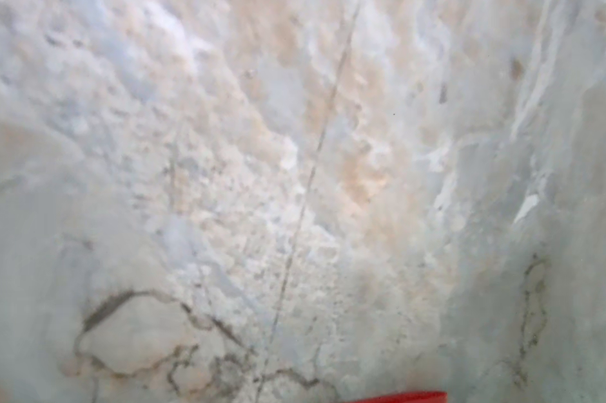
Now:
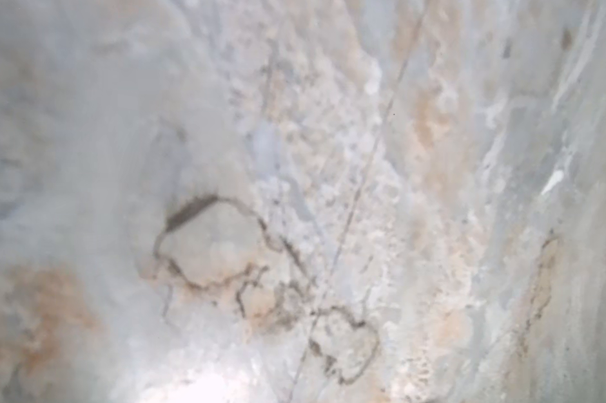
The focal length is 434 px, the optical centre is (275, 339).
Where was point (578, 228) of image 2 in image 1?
[569, 246]
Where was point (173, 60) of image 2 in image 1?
[71, 182]
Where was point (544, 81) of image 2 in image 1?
[496, 113]
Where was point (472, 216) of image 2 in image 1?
[431, 258]
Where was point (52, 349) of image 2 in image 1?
out of view
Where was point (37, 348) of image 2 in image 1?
out of view
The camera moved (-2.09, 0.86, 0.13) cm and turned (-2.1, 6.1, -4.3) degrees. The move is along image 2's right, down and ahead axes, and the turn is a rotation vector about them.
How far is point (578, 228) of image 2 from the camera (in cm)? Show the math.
Same point in image 1: (569, 246)
Lens distortion: small
With the camera's turn undone = (569, 246) rotated by (2.1, -6.1, 4.3) degrees = (514, 255)
Shift in x = 514 - 578 = -64 px
Pixels from centre = 514 - 275 = 239 px
Depth = (focal length * move right - pixels from centre * move ahead) / shift = (434 * (-2.09) - 239 * 0.13) / (-64) = (-907.06 - 31.07) / (-64) = -938.13 / (-64) = 14.7 cm
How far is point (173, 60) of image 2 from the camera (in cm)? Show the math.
Same point in image 1: (71, 182)
Lens distortion: small, but non-square pixels can throw off triangulation
Estimated depth: about 5.8 cm
